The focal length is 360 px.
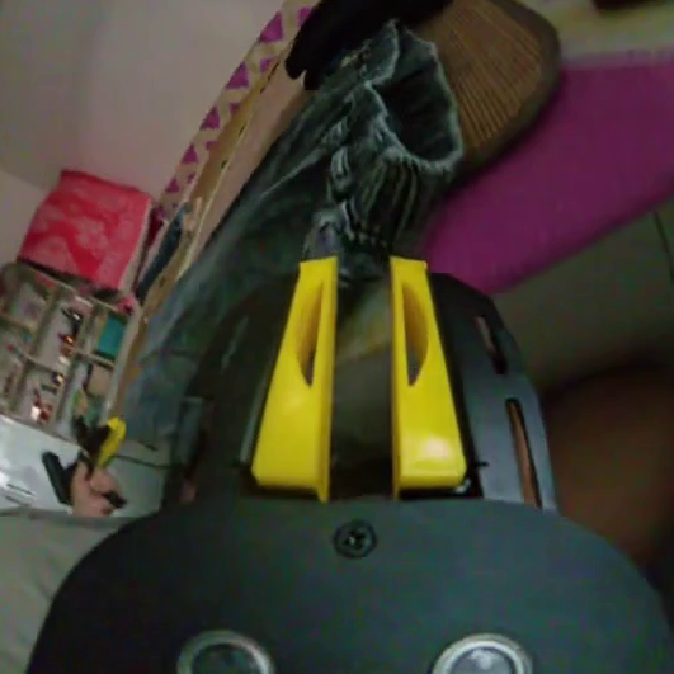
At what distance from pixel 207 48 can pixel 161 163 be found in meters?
1.19

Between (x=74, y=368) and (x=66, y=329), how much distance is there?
36.5 cm

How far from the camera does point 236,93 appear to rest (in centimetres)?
209.6

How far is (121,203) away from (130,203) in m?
0.09

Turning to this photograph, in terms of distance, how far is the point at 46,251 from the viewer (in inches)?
100.63

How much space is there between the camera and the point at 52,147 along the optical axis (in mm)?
2457

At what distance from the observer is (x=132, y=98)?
2.11 m

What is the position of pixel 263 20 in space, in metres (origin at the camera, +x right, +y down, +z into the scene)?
(-0.513, -1.907, 1.630)

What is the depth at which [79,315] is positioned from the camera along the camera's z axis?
2.94 meters

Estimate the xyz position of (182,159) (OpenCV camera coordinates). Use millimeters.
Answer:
(-1365, -1449, 2665)

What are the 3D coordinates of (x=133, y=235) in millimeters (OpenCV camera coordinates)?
(-1915, -859, 2976)

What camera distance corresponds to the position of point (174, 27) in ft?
5.35

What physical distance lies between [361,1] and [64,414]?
3.65 meters

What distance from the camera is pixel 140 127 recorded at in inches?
92.73

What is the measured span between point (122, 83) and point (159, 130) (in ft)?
1.64

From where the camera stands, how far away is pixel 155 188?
2.97m

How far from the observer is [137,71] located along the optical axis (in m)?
1.91

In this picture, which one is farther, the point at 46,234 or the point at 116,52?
the point at 46,234

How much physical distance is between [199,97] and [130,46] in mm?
660
